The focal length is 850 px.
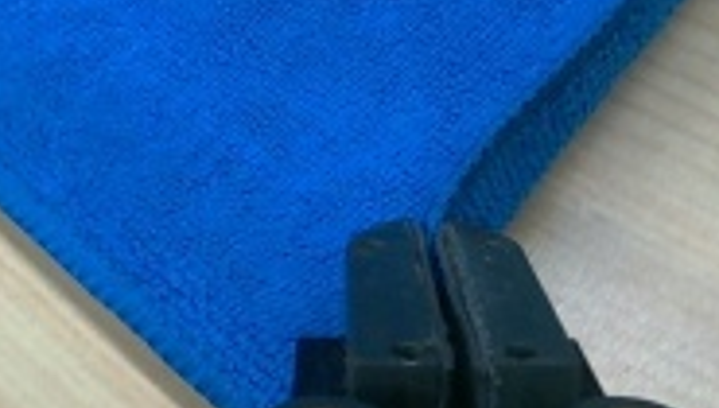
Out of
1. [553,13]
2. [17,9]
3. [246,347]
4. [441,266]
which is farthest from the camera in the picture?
[17,9]

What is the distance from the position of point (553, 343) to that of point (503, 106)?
62 millimetres

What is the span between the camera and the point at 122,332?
13.9cm

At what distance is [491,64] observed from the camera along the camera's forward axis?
0.454 ft

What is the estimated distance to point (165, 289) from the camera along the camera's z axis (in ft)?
0.43

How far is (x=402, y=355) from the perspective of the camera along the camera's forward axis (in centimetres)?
7.8

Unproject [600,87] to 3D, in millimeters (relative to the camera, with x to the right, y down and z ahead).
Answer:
(38, -18, 135)

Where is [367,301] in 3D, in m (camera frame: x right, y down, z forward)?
(0.001, 0.010, 0.088)

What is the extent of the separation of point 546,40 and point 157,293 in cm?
7.4

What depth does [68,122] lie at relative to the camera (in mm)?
155

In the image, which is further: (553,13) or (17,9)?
(17,9)

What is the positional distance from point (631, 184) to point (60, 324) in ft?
0.33

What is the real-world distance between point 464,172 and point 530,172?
0.01 meters

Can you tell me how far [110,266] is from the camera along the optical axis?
13.5 centimetres

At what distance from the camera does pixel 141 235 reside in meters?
0.14

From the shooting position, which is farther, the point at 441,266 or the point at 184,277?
the point at 184,277

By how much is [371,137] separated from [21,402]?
74 mm

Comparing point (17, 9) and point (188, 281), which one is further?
point (17, 9)

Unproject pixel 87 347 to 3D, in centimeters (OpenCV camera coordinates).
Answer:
(-4.6, 2.5, 14.2)

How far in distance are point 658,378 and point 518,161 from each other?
0.04 meters

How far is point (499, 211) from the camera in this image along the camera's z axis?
0.12 meters

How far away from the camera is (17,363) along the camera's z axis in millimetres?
143

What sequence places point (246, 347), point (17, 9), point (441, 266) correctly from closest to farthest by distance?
point (441, 266), point (246, 347), point (17, 9)
